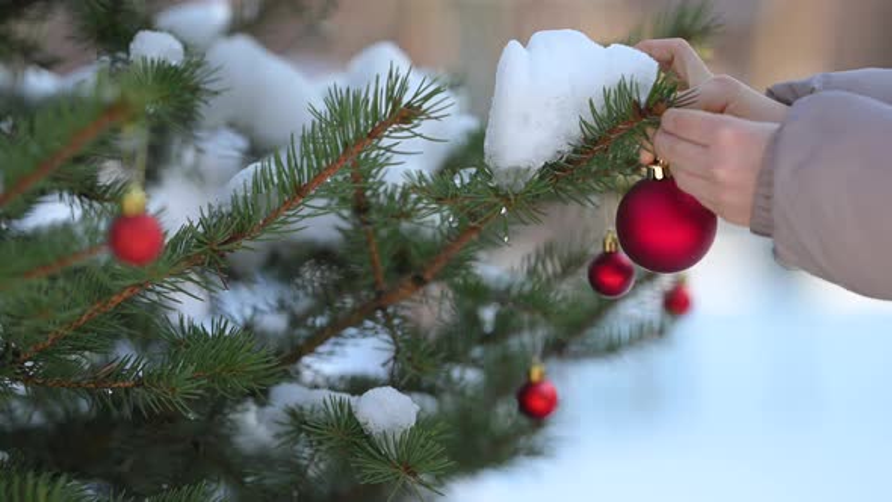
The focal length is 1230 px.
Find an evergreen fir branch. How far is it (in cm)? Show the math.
Location: (284, 183)
Edge pixels: (21, 362), (430, 83)
Size in the image = sqrt((430 - 21)^2 + (362 - 83)^2) = 495 px
True size ≈ 28.9 cm
Depth = focal length * true size / size in the image = 1230 * 28.9 / 495 = 71.8 cm
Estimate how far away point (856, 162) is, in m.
0.70
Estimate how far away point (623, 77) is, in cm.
74.6
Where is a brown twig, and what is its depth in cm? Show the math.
Location: (238, 238)
Edge pixels: (20, 362), (413, 114)
Size in the image = sqrt((413 - 20)^2 + (362 - 114)^2) = 465 px
True size ≈ 26.8 cm
Depth = focal length * true size / size in the image = 1230 * 26.8 / 465 = 70.9 cm
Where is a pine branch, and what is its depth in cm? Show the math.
Location: (281, 210)
Edge pixels: (18, 362), (436, 89)
Size in the image = sqrt((436 - 18)^2 + (362 - 89)^2) = 499 px
True size ≈ 28.8 cm
Depth = focal length * true size / size in the image = 1230 * 28.8 / 499 = 71.0 cm
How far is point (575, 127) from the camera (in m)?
0.78
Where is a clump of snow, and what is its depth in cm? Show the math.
Location: (552, 97)
Edge pixels: (486, 154), (617, 44)
Size in the image = sqrt((617 - 486)^2 + (154 - 44)^2) = 171 px
True size ≈ 10.7 cm
Depth = focal length * true size / size in the image = 1230 * 10.7 / 171 = 77.0 cm
